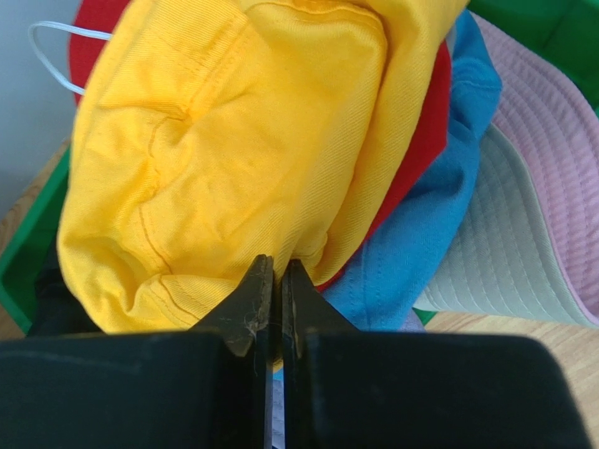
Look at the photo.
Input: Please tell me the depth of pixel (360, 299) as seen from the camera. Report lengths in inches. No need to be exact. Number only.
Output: 6
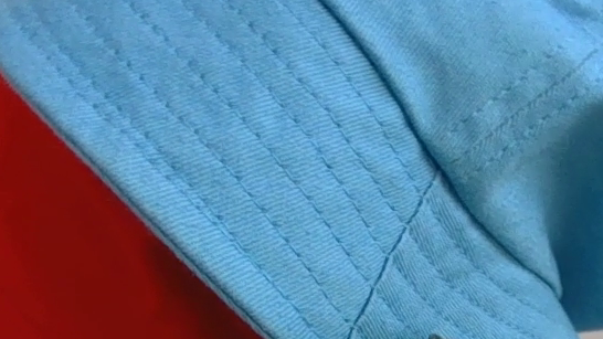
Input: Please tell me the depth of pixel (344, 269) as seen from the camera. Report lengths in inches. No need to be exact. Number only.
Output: 5
